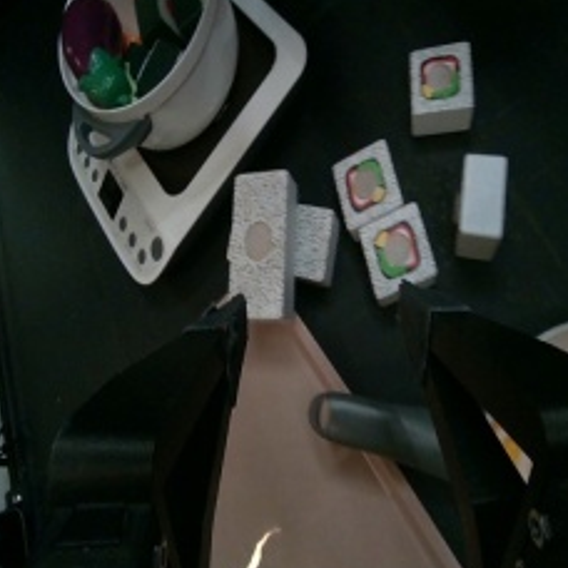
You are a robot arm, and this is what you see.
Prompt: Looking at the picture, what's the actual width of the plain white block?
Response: 1.0 inches

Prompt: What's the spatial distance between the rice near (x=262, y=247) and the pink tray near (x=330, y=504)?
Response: 4.9 inches

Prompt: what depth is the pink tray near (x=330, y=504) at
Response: 9.2 inches

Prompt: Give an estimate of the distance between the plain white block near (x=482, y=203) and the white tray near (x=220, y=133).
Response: 7.3 inches

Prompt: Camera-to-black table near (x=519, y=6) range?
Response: 10.7 inches

